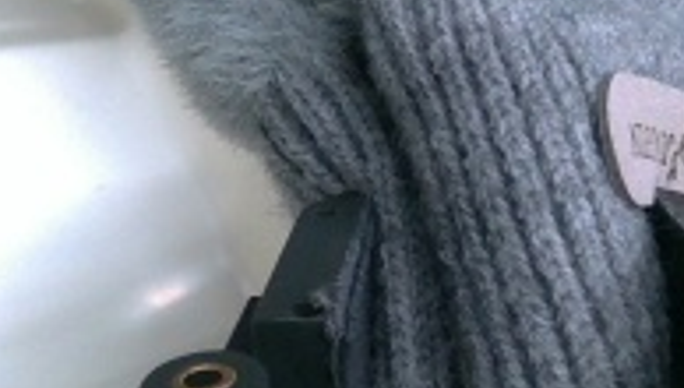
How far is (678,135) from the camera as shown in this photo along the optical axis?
0.339 feet

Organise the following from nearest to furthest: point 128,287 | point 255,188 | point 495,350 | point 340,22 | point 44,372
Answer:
point 495,350, point 340,22, point 44,372, point 128,287, point 255,188

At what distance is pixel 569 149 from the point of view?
0.093 m

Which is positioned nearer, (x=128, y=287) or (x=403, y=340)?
(x=403, y=340)

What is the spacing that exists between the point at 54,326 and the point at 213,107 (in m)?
0.149

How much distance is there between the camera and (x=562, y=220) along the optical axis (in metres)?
0.090

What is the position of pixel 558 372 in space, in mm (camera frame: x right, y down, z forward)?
(25, 20, 84)

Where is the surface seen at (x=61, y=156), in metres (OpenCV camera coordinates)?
(-0.094, -0.013, 0.277)

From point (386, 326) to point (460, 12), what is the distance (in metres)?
0.041

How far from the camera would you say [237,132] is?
121mm

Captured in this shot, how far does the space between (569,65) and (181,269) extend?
19.4 centimetres

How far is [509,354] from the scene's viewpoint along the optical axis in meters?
0.087

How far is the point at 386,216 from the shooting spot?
9.8cm

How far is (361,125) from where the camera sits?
0.106m

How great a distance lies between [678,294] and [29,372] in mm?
203

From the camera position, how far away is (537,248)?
8.9 cm

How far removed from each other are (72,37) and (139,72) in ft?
0.089

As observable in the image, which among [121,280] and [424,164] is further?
[121,280]

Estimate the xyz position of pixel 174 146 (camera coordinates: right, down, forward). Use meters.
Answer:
(-0.060, -0.018, 0.294)

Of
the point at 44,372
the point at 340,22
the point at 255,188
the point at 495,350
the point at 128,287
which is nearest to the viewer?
the point at 495,350

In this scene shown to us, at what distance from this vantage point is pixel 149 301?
0.259 m

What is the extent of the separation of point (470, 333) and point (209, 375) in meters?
0.033

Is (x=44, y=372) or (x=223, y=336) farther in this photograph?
(x=223, y=336)
